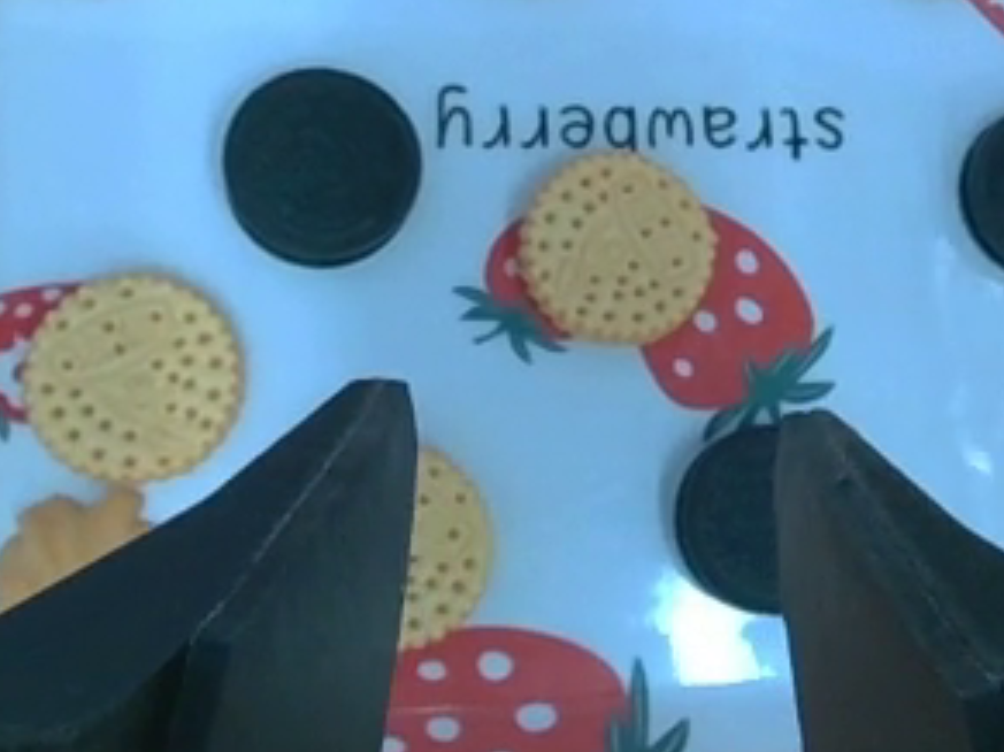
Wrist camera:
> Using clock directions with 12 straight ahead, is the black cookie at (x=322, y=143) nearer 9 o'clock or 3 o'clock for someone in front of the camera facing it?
3 o'clock
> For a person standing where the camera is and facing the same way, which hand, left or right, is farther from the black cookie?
right
